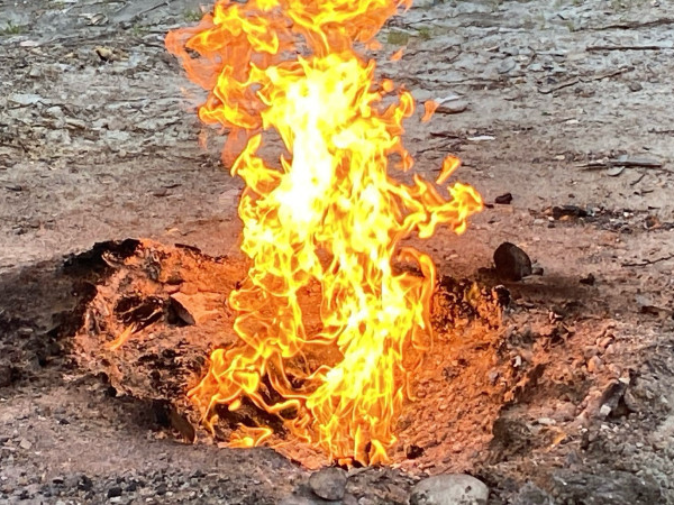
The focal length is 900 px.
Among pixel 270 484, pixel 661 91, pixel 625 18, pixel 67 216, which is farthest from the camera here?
pixel 625 18

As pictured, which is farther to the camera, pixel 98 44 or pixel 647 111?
pixel 98 44

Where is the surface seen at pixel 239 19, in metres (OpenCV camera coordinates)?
(-0.46, -1.12, 4.34)

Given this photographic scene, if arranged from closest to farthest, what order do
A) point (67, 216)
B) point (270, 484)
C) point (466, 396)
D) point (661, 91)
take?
1. point (270, 484)
2. point (466, 396)
3. point (67, 216)
4. point (661, 91)

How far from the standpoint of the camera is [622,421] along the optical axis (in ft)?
10.7

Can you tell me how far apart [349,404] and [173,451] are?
88 centimetres

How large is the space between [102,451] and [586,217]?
296 cm

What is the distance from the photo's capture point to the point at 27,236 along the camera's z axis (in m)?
5.21

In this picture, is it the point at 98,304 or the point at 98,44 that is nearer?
the point at 98,304

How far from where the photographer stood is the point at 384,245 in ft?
13.4

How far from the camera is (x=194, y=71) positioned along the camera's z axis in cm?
741

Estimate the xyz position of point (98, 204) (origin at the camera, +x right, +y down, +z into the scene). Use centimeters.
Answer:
(-146, -29, 558)

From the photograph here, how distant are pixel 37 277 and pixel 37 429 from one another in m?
1.27

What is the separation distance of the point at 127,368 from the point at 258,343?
62 cm

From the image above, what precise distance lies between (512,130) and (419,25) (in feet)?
7.65

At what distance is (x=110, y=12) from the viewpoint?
8.72 meters

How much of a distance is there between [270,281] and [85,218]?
5.36 ft

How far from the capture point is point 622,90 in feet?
22.1

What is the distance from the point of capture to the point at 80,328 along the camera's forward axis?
4212 millimetres

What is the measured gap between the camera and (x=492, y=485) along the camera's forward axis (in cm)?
302

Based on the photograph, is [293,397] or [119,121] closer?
[293,397]

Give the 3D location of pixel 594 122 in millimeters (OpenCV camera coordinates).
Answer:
(1807, -910, 6259)

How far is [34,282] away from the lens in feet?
14.9
